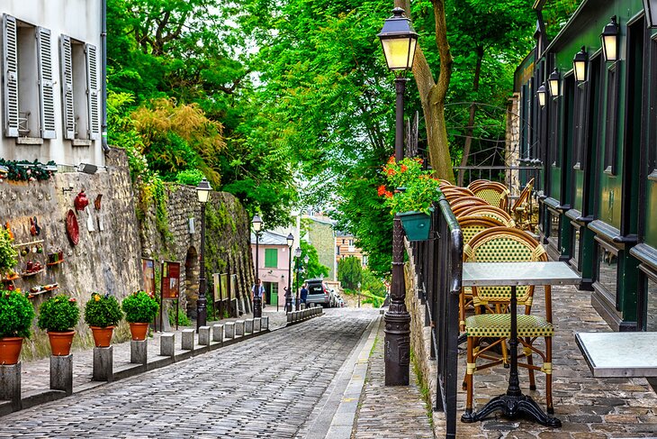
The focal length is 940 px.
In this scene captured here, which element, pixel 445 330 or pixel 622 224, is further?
pixel 622 224

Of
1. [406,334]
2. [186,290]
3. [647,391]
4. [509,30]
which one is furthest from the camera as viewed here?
[186,290]

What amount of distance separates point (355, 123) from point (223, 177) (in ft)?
48.6

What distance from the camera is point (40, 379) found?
12930 millimetres

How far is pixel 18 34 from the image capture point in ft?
59.2

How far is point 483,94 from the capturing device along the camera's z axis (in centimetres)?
2859

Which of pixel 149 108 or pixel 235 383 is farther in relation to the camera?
pixel 149 108

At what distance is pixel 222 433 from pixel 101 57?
48.6 feet

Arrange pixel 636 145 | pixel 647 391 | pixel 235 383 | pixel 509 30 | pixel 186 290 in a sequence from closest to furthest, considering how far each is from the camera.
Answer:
pixel 647 391
pixel 636 145
pixel 235 383
pixel 509 30
pixel 186 290

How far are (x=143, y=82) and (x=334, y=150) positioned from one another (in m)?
11.8

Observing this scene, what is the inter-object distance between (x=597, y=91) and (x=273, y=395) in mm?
5959

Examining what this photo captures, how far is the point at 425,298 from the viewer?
36.5ft

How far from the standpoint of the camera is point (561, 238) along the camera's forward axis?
1490cm

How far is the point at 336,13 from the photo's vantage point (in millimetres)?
28500

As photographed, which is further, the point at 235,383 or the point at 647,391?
the point at 235,383

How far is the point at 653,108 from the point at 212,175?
92.5 feet

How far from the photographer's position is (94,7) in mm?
21625

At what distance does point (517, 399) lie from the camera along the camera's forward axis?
6.71 meters

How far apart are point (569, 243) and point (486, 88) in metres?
15.0

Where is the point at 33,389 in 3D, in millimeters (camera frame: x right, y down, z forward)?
(-3708, 2140, 11781)

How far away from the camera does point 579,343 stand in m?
4.68

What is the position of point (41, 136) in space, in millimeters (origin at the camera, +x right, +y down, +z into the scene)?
(-5519, -1594, 18031)

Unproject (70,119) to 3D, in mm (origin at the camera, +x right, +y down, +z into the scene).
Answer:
(-5507, -2133, 20000)
